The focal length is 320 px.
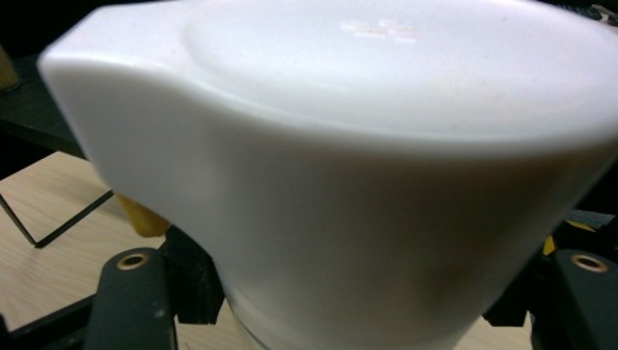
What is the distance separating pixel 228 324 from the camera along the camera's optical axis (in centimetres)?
31.6

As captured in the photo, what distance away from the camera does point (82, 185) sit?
0.471 m

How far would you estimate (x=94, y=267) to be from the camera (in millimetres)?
359

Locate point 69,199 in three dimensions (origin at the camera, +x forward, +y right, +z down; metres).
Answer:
(0.447, -0.340, 0.033)

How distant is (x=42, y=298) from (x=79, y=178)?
0.213m

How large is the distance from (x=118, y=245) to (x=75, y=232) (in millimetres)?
66

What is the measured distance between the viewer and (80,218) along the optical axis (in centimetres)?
42.6

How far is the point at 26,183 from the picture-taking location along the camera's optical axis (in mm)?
468

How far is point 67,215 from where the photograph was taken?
0.424 m

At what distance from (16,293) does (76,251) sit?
2.48 inches

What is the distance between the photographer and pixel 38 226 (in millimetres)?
404

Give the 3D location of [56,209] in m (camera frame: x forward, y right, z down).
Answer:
(0.430, -0.345, 0.046)

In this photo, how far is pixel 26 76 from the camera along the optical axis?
1.051ft
